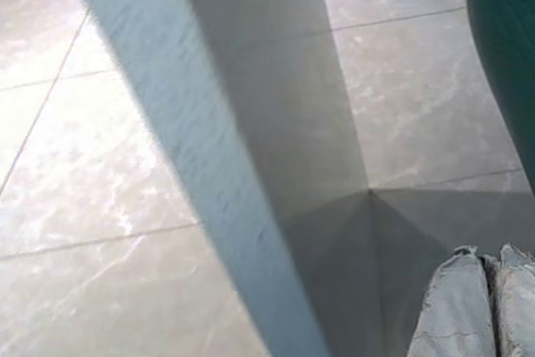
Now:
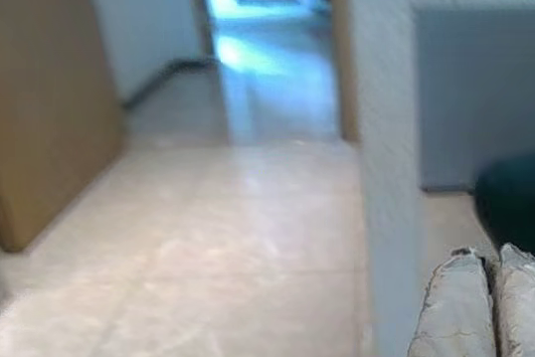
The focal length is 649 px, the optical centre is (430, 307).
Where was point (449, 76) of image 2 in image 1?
out of view
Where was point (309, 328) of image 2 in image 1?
hidden
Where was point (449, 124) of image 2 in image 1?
out of view
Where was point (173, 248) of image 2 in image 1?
[92, 35]
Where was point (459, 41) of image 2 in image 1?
out of view
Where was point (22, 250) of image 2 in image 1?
out of view
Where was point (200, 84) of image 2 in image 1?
out of view
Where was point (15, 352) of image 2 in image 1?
out of view
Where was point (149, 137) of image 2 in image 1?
out of view
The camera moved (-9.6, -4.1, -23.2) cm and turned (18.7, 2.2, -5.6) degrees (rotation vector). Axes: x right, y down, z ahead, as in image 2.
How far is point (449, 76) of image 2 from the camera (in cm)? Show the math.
Same point in image 1: out of view, so can't triangulate
Depth by eye ≈ 215.9 cm
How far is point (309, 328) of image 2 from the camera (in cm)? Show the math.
Same point in image 1: hidden, so can't triangulate
Depth by eye ≈ 161.6 cm
